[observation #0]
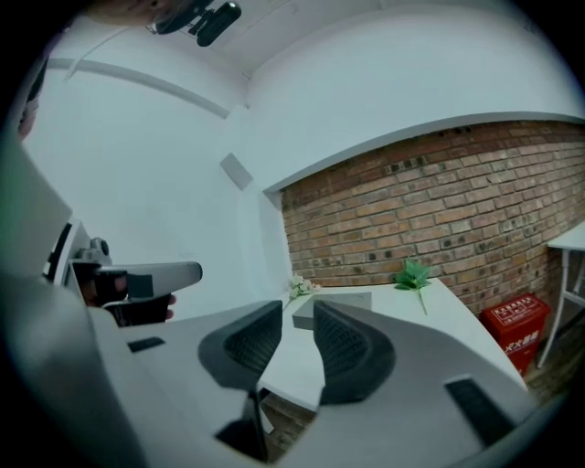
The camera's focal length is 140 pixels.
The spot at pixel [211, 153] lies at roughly 74.6 cm from the camera.
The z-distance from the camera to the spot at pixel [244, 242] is 83.8 cm.
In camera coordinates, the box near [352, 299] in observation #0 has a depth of 43.1 cm.
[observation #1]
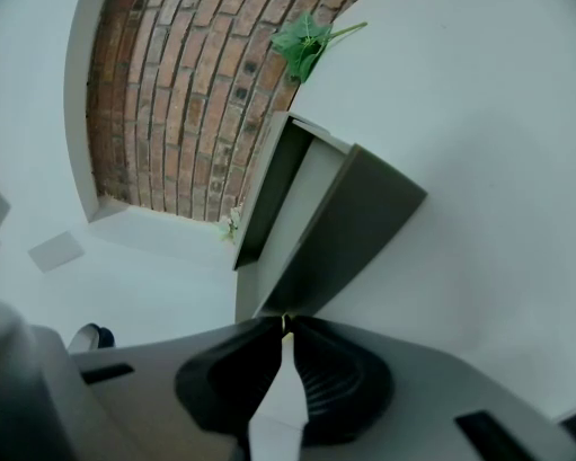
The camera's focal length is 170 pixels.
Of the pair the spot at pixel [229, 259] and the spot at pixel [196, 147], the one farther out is the spot at pixel [229, 259].
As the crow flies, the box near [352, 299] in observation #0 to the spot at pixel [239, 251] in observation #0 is 66.4 cm.
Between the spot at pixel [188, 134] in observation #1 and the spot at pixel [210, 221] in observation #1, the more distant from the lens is the spot at pixel [210, 221] in observation #1.
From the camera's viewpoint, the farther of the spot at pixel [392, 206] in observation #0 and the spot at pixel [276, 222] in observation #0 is the spot at pixel [276, 222] in observation #0.
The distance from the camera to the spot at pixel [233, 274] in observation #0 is 73.0 cm.
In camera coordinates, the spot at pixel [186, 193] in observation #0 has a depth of 59.7 cm.
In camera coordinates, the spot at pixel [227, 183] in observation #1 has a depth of 57.9 cm.
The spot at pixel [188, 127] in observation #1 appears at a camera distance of 43.7 cm.
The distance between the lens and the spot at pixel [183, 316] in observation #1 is 53.3 cm.
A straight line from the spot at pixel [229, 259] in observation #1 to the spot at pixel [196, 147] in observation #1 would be 41.5 cm long.
